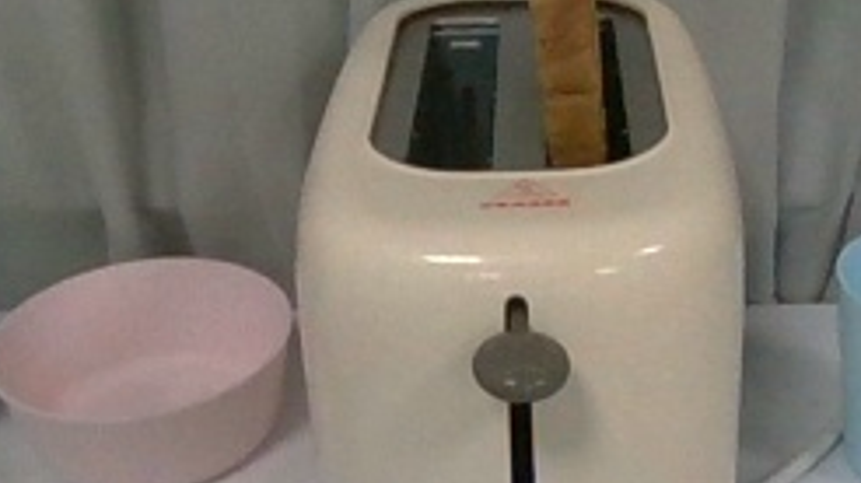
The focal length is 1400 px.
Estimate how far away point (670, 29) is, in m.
0.488
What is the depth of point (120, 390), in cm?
57.9
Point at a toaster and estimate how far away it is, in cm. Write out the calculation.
Location: (523, 330)
Opposite edges: (302, 334), (740, 334)
Apparent size = 740 - 302 = 438 px
Physical size: about 12.1 cm
Depth = focal length * physical size / apparent size = 1400 * 12.1 / 438 = 38.7 cm
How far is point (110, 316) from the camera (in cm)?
58.0
